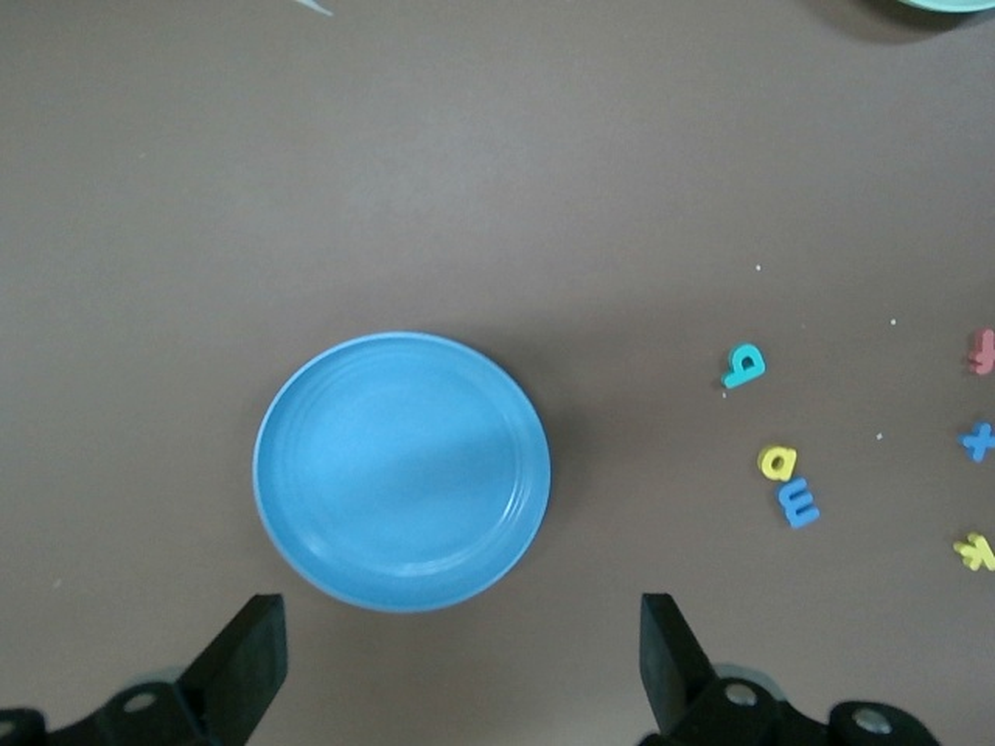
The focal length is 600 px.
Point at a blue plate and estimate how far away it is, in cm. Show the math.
Location: (401, 462)
Edges: (254, 472), (549, 472)
Span in pixels = 549 - 254 = 295 px
True span ≈ 19.7 cm
Distance from the camera = focal length × true span / span in pixels = 600 × 19.7 / 295 = 40.1 cm
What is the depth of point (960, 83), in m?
0.407
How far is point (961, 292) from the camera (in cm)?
43.6
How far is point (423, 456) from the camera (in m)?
0.421
